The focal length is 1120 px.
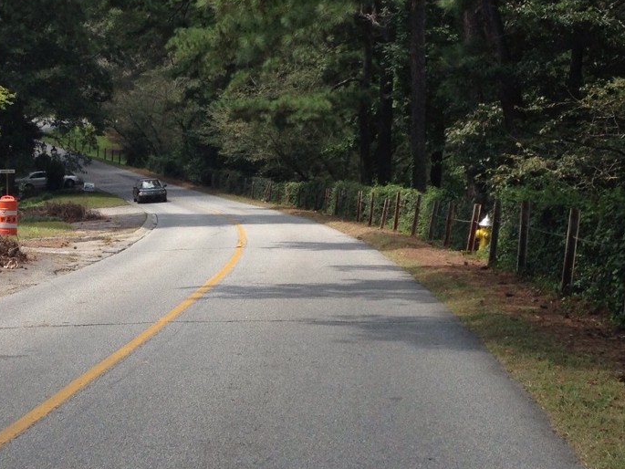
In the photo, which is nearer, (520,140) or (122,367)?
(122,367)

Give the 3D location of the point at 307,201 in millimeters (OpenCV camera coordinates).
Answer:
(-256, -1658, 56064)

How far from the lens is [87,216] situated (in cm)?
4387

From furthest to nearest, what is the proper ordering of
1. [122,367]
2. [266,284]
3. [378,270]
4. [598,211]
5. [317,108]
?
[317,108], [378,270], [266,284], [598,211], [122,367]

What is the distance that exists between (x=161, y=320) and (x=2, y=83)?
1609 inches

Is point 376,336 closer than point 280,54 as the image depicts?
Yes

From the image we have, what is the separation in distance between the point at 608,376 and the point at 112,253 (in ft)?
57.2

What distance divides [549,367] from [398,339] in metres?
1.87

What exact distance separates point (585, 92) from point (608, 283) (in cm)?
1217

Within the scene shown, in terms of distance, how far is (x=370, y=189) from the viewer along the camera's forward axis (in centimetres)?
4201

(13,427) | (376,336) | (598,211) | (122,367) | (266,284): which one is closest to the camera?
(13,427)

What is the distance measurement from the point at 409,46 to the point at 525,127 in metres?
9.55

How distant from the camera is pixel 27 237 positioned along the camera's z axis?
1182 inches

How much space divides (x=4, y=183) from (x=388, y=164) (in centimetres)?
1872

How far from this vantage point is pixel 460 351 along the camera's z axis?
11455 mm

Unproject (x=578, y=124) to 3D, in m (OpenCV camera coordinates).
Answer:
(5.88, -2.46, 25.77)

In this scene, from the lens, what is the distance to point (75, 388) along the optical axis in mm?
8791

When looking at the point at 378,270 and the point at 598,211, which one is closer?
the point at 598,211

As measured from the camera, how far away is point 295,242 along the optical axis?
98.6 feet

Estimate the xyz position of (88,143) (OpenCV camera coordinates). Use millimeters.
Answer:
(-12216, -4944, 60302)

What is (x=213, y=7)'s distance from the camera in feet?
60.3

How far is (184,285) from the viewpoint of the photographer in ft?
58.7

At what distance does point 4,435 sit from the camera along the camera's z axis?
7.11 m
